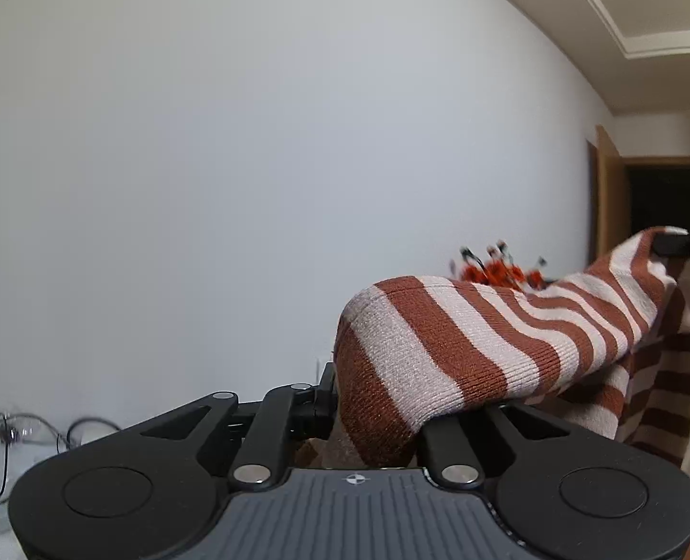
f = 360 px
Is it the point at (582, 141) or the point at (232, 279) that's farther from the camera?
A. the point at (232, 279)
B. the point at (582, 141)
B
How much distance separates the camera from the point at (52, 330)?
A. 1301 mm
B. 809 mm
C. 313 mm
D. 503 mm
D
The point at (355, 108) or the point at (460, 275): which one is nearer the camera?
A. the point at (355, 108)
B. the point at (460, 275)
A
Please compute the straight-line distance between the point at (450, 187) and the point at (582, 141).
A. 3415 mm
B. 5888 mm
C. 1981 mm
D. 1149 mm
D
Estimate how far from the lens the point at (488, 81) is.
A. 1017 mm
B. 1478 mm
A
